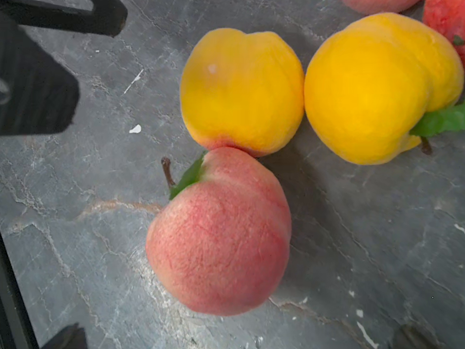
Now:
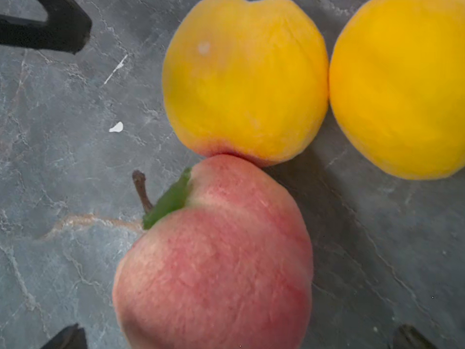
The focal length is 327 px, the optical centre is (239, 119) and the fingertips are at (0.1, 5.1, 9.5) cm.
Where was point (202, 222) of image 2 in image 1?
[213, 189]
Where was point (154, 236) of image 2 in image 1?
[179, 199]
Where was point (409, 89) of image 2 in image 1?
[353, 99]
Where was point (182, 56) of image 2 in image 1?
[195, 73]
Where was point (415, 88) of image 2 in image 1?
[357, 98]
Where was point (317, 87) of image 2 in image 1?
[294, 98]
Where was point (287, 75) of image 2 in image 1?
[272, 89]
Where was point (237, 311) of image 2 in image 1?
[237, 246]
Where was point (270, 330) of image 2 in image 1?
[259, 261]
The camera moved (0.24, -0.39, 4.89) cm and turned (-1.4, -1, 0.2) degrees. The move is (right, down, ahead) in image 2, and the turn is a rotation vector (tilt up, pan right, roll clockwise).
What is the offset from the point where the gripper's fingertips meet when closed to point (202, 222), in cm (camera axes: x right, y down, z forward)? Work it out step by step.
Same point in image 1: (213, 189)
Lens distortion: small
Corrected for the turn = (213, 189) rotated by (1.4, 1, -0.2) degrees = (219, 181)
Parallax in y = 181 − 222 = -41 px
Pixels from centre = 181 − 119 = 62 px
Depth = (focal length × move down − pixels from centre × move ahead) ÷ parallax = (327 × (-0.39) − 62 × 4.89) ÷ (-41) = (-127.53 − 303.18) ÷ (-41) = -430.71 ÷ (-41) = 10.5 cm
Right of the camera ≈ -1.2 cm
Down from the camera ≈ 3.1 cm
Offset = (right, down, depth) − fingertips = (-1.2, 3.1, 10.5) − (0.1, 5.1, 9.5) = (-1.3, -2.0, 1.0) cm
Between the fingers? no
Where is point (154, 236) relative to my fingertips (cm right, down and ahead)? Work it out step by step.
Same point in image 1: (179, 199)
Lens distortion: small
Corrected for the turn = (179, 199) rotated by (1.4, 1, -0.2) degrees = (185, 191)
Parallax in y = 191 − 236 = -45 px
Pixels from centre = 191 − 119 = 72 px
Depth = (focal length × move down − pixels from centre × move ahead) ÷ parallax = (327 × (-0.39) − 72 × 4.89) ÷ (-45) = (-127.53 − 352.08) ÷ (-45) = -479.61 ÷ (-45) = 10.7 cm
Right of the camera ≈ -2.8 cm
Down from the camera ≈ 3.6 cm
Offset = (right, down, depth) − fingertips = (-2.8, 3.6, 10.7) − (0.1, 5.1, 9.5) = (-2.9, -1.5, 1.2) cm
Between the fingers? no
